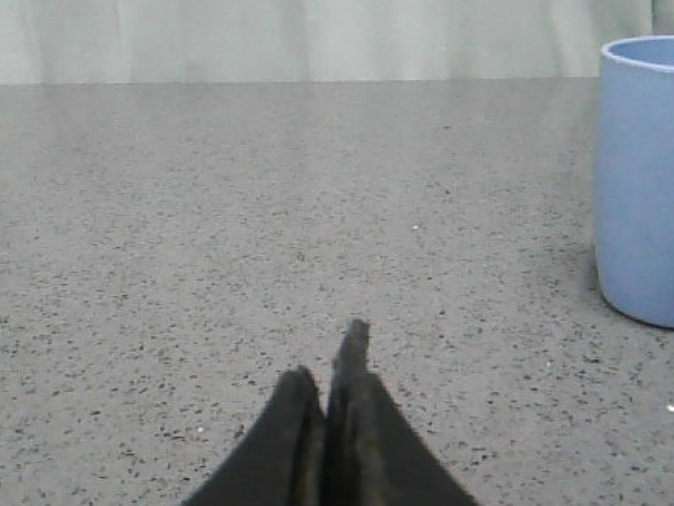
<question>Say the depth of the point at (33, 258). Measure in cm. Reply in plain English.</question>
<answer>About 38.3 centimeters from the camera.</answer>
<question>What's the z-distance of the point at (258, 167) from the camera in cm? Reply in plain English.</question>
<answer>Approximately 51.5 centimeters.</answer>
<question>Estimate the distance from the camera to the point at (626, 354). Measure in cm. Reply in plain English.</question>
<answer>Roughly 29.2 centimeters.</answer>
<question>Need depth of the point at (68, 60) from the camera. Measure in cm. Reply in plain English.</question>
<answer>It's roughly 76.7 centimeters from the lens.</answer>
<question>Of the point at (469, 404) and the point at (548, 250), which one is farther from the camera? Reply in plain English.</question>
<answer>The point at (548, 250) is farther.</answer>
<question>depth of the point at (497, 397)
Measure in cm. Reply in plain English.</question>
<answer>The point at (497, 397) sits about 26.7 centimeters away.</answer>
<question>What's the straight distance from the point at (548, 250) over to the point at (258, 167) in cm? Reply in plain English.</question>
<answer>About 21.7 centimeters, straight-line.</answer>
